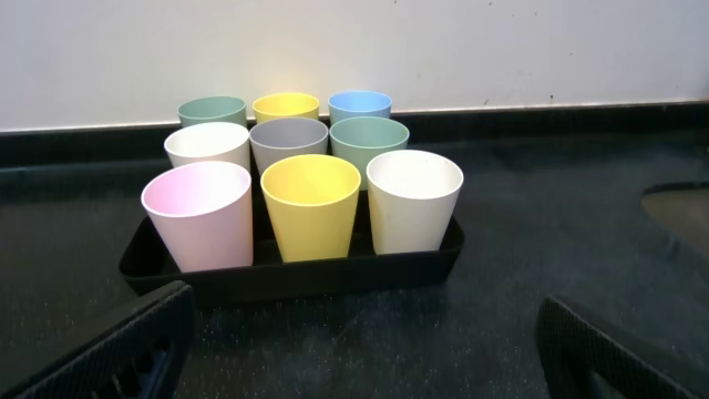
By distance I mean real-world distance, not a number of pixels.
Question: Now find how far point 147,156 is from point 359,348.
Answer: 385 millimeters

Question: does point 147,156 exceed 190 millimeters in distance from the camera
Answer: yes

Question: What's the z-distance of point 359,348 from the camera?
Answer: 248 millimeters

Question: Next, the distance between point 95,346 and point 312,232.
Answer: 195 millimeters

